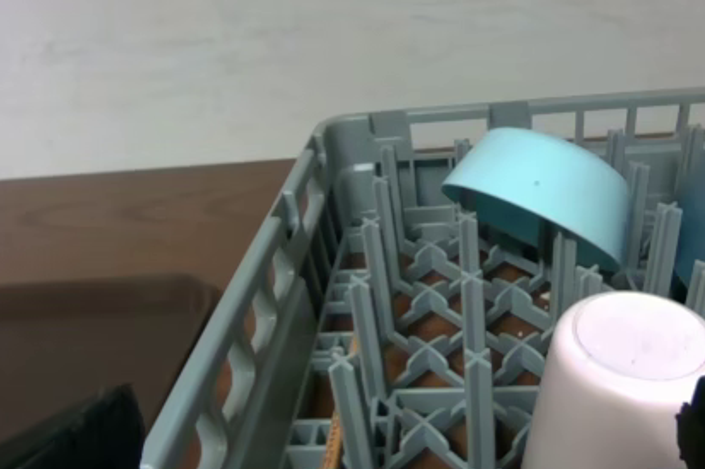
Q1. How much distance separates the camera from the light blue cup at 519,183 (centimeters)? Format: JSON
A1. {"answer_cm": 29.7}

